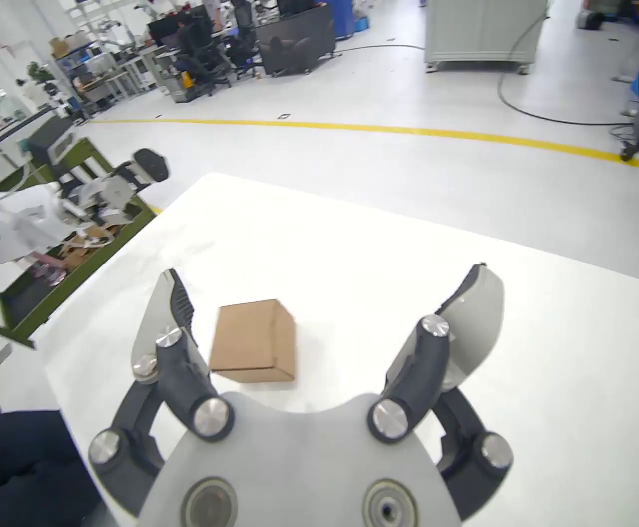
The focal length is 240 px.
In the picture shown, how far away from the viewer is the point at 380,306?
34.5cm

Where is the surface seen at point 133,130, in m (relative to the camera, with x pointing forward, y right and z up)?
(3.132, -2.407, 1.668)

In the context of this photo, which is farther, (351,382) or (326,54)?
(326,54)

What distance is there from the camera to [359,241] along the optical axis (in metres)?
0.425

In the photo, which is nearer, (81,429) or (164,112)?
(81,429)

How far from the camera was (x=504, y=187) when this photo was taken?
116.8cm

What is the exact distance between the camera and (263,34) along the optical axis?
267.2 cm

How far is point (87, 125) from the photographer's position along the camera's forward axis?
3.863 metres

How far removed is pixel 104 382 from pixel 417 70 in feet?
10.350

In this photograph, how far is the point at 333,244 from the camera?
43.4 cm

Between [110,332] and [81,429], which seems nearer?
[81,429]

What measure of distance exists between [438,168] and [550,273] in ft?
4.074

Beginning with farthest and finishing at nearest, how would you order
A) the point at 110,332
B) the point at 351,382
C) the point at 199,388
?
the point at 110,332 → the point at 351,382 → the point at 199,388

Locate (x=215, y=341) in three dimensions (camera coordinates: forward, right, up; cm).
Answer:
(28.6, -11.4, -10.8)

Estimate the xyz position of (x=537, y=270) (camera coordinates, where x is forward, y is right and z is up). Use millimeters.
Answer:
(313, 322, -25)

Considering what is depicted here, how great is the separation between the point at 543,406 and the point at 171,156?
2.805 meters

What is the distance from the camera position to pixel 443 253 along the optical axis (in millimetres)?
367

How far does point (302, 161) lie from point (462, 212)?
107.3 cm

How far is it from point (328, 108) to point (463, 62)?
1.490 m

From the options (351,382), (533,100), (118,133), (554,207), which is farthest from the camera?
(118,133)

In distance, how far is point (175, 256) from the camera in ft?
1.703

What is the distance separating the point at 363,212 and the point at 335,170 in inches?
45.76

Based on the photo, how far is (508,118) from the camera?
60.31 inches
